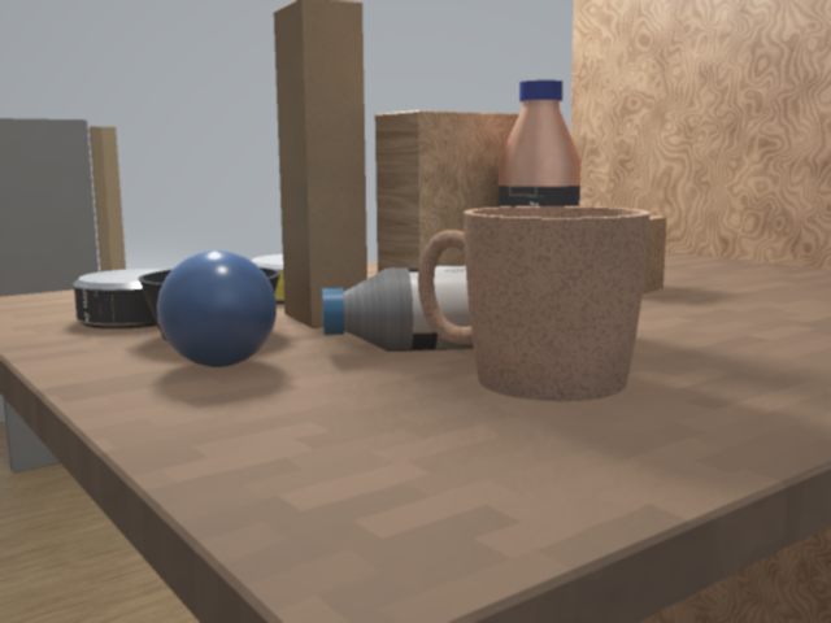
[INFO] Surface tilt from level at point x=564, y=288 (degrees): 86
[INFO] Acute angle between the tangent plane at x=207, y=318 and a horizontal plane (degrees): 89
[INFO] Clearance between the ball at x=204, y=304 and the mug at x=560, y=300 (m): 0.088
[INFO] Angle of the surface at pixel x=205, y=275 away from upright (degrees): 43
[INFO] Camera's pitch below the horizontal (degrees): 11
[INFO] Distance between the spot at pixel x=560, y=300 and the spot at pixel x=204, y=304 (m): 0.199
